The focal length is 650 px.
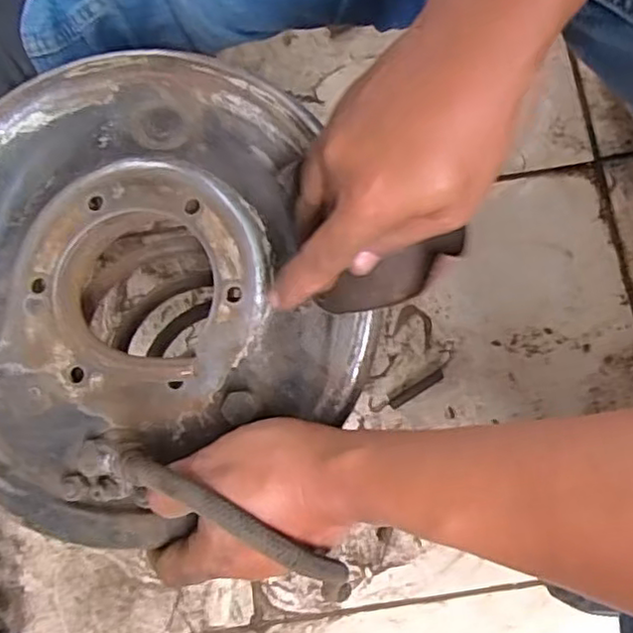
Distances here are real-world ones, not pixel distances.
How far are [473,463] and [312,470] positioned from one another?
79 millimetres

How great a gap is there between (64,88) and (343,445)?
261 millimetres

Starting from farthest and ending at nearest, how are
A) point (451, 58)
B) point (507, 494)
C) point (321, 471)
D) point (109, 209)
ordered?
point (109, 209) > point (321, 471) > point (451, 58) > point (507, 494)

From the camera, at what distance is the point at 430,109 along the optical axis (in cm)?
26.3

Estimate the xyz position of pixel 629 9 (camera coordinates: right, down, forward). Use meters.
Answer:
(0.171, -0.167, 0.340)

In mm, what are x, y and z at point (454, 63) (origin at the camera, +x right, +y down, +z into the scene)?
(56, -100, 256)

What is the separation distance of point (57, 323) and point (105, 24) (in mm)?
237

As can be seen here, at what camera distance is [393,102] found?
10.59 inches

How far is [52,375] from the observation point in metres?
0.381

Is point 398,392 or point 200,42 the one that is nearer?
point 200,42

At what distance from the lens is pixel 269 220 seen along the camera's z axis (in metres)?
0.380

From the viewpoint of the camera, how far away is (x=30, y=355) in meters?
0.384

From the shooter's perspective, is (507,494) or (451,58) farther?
(451,58)

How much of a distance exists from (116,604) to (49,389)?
1.080ft

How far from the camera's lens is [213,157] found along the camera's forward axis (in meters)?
0.389

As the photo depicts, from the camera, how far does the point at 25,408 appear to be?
1.249ft

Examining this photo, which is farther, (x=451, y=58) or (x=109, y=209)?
(x=109, y=209)

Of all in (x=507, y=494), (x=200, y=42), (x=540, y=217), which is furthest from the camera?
(x=540, y=217)

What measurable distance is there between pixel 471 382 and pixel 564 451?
1.323 ft

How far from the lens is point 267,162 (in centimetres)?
38.8

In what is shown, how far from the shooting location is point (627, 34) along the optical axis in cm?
35.0

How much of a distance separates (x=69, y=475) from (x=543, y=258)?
483 millimetres

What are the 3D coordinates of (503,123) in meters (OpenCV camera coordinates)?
(0.079, -0.081, 0.268)
